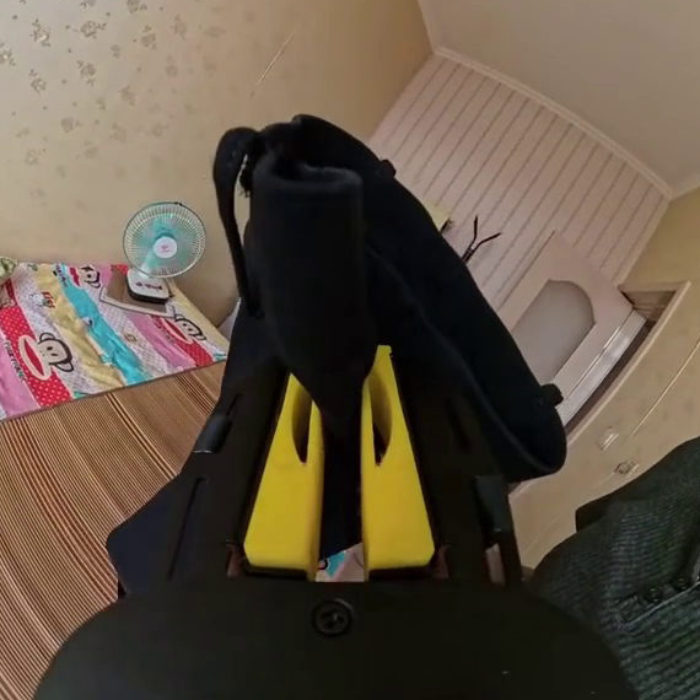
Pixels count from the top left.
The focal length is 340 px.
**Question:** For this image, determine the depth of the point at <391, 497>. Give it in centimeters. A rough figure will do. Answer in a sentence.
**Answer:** From where the picture was taken, the point at <391, 497> is about 7 cm away.

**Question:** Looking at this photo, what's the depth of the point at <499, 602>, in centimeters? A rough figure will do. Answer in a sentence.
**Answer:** The camera is separated from the point at <499, 602> by 5 cm.

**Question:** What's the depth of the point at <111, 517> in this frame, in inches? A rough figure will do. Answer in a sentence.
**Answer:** From where the picture was taken, the point at <111, 517> is about 25 in away.

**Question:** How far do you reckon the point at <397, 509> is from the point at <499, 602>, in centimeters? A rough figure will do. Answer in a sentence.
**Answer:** The segment joining the point at <397, 509> and the point at <499, 602> has a length of 3 cm.

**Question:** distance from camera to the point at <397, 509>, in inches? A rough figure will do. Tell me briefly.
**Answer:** The point at <397, 509> sits 3 in from the camera.

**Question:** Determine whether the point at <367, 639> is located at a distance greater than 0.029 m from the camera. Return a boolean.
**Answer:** true

